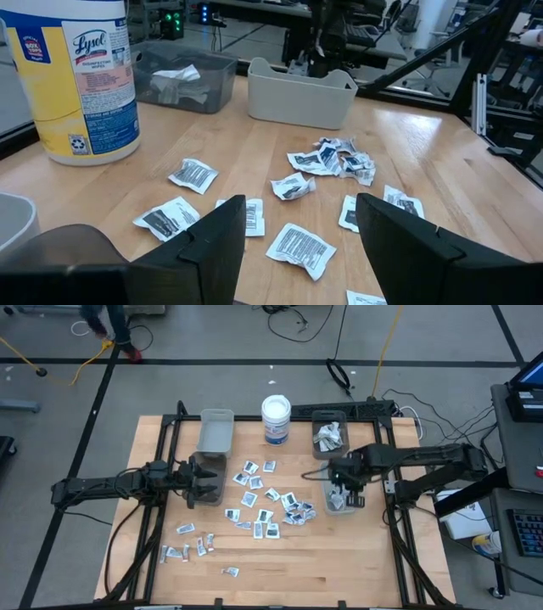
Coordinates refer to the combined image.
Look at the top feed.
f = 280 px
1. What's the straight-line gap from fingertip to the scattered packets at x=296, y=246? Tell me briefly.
Looks like 16.8 cm.
